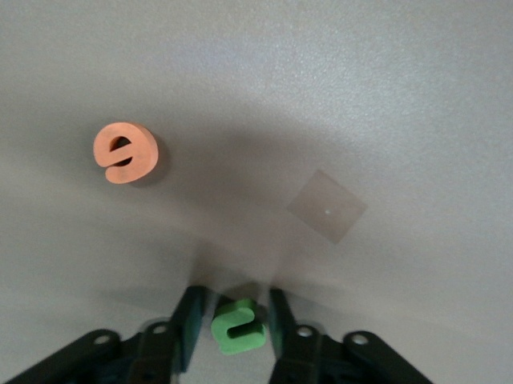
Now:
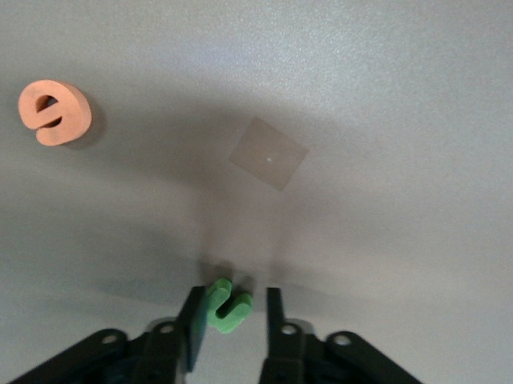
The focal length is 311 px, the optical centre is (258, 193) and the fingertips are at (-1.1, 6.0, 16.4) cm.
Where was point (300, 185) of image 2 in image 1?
[355, 239]
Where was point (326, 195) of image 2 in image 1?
[381, 251]
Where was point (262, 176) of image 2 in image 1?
[318, 227]
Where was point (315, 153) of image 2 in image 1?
[374, 209]
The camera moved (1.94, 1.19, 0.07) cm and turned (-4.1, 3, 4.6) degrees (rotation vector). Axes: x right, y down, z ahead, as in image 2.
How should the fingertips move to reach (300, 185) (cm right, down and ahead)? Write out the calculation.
Match in image 1: (355, 239)
Lens distortion: small
Without the rotation = (355, 239) rotated by (4.1, -3, -4.6) degrees = (339, 209)
Shift in x = 339 - 300 = 39 px
Pixels from centre = 339 - 258 = 81 px
Depth = (focal length · move right - pixels from centre · move ahead) / shift = (311 · 1.94 - 81 · 0.07) / 39 = (603.34 - 5.67) / 39 = 597.67 / 39 = 15.3 cm
Right of the camera = (x - centre x) · depth / focal length = (300 - 258) · 15.3 / 311 = 2.1 cm
Down from the camera = (y - centre y) · depth / focal length = (185 - 193) · 15.3 / 311 = -0.4 cm
Offset = (right, down, depth) - fingertips = (2.1, -0.4, 15.3) - (-1.1, 6.0, 16.4) = (3.2, -6.4, -1.1) cm
Would closing now pinch that exact spot? no
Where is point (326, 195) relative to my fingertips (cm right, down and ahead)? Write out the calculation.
Match in image 1: (381, 251)
Lens distortion: small
Without the rotation = (381, 251) rotated by (4.1, -3, -4.6) degrees = (365, 218)
Shift in x = 365 - 326 = 39 px
Pixels from centre = 365 - 258 = 107 px
Depth = (focal length · move right - pixels from centre · move ahead) / shift = (311 · 1.94 - 107 · 0.07) / 39 = (603.34 - 7.49) / 39 = 595.85 / 39 = 15.3 cm
Right of the camera = (x - centre x) · depth / focal length = (326 - 258) · 15.3 / 311 = 3.3 cm
Down from the camera = (y - centre y) · depth / focal length = (195 - 193) · 15.3 / 311 = 0.1 cm
Offset = (right, down, depth) - fingertips = (3.3, 0.1, 15.3) - (-1.1, 6.0, 16.4) = (4.4, -5.9, -1.1) cm
Would closing now pinch that exact spot? no
